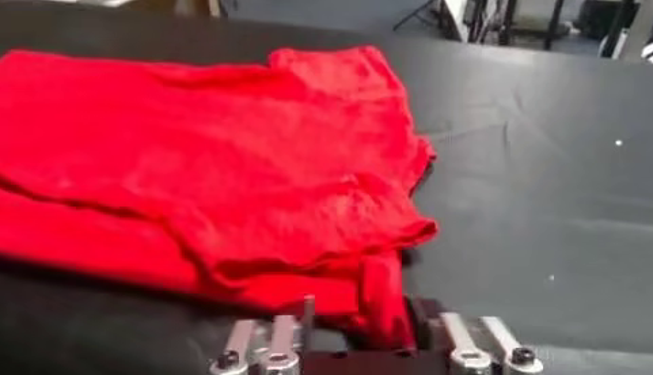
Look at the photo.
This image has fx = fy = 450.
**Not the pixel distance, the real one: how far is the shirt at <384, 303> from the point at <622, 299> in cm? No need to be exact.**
16 centimeters

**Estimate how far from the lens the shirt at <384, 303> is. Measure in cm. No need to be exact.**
26 centimeters

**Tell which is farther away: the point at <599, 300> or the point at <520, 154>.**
The point at <520, 154>

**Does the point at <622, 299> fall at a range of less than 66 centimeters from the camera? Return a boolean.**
True

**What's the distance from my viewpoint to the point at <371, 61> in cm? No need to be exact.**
54 centimeters

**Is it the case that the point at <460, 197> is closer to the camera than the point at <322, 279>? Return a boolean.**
False

